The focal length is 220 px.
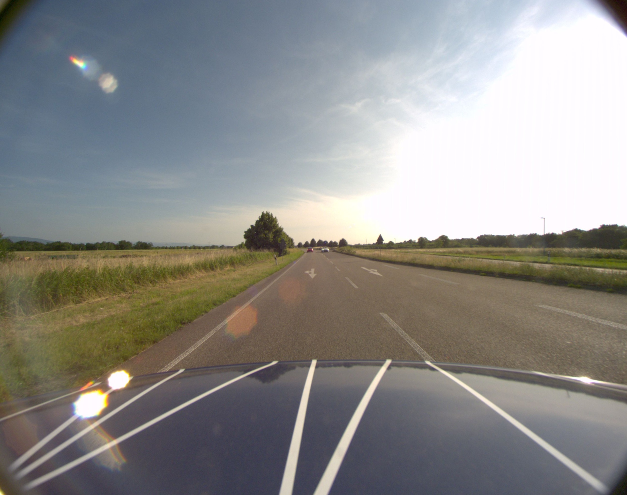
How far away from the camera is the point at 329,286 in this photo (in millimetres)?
9353

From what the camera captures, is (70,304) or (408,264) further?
(408,264)

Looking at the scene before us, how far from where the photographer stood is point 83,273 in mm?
7220

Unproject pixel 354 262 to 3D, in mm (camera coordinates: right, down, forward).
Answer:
(3755, 1219, 20787)

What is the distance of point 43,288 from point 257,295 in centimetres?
572

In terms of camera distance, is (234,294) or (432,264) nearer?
(234,294)

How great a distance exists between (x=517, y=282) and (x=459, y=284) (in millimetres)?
2302

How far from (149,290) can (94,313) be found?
3.48 m

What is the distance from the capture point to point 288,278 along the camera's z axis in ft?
40.1

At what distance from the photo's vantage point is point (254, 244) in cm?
4216

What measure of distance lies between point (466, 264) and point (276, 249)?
34.9 m

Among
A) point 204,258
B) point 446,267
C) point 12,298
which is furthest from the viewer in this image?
point 204,258

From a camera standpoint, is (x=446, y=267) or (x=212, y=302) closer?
(x=212, y=302)

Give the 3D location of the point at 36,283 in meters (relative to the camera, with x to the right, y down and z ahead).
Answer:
(-7.62, 0.93, 6.04)

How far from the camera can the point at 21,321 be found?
5.56 m

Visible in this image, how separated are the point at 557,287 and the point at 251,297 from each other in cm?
1046

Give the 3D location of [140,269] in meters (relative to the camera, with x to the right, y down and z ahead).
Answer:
(-7.67, 0.86, 9.70)

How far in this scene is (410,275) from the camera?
11647 millimetres

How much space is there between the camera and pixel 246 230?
44142 mm

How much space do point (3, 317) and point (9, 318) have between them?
0.27m

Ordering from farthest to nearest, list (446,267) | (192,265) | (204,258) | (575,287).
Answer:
(204,258) > (192,265) > (446,267) > (575,287)

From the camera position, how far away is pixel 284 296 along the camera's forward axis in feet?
25.2

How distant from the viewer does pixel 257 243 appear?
42.4m
